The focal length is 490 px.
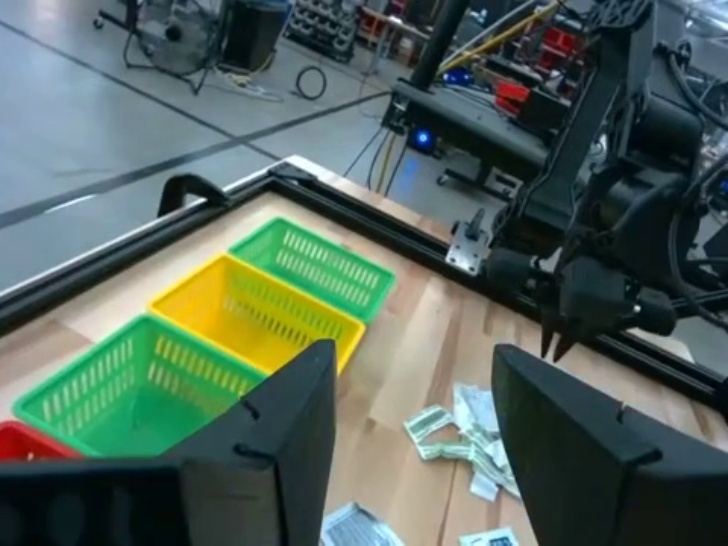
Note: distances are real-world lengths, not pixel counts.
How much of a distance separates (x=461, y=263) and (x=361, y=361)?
0.955ft

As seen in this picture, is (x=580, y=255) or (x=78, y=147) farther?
(x=78, y=147)

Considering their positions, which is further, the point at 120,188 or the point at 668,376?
the point at 120,188

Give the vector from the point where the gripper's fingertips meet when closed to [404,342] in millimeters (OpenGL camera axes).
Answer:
(32, -57, -436)

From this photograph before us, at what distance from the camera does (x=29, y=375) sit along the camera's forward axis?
353 mm

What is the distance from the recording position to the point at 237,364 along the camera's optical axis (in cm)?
35.4

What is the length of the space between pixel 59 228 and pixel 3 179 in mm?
387

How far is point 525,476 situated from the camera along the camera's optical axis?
3.43 inches

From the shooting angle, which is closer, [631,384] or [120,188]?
[631,384]

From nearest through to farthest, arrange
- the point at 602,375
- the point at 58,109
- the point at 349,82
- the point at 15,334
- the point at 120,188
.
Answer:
1. the point at 15,334
2. the point at 602,375
3. the point at 120,188
4. the point at 58,109
5. the point at 349,82

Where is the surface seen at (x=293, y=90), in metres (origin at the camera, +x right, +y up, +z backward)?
(-0.617, 1.611, -4.352)

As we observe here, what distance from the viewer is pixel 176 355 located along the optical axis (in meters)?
0.36

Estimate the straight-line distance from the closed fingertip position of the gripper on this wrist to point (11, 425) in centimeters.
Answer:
25.6

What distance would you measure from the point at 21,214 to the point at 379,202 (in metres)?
1.64

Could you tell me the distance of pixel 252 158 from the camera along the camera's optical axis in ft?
9.72

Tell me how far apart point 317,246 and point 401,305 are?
0.428 feet

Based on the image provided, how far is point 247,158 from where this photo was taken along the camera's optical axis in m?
2.94

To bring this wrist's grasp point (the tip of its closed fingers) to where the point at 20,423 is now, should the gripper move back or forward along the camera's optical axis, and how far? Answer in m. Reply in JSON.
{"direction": "forward", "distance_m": 0.154}

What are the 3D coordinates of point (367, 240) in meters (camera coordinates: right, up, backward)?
(0.006, 0.048, -0.719)

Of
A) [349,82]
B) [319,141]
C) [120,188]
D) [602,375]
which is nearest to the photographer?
[602,375]

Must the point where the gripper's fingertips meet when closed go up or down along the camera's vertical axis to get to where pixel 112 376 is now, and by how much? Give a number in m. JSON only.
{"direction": "down", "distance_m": 0.052}

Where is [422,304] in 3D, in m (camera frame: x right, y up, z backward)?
(0.075, -0.040, -0.629)

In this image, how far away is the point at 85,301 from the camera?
1.408 feet

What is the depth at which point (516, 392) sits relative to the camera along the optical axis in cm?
9.1

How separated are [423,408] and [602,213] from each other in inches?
9.49

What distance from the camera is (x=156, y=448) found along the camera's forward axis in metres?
0.34

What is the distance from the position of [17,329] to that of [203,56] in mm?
3701
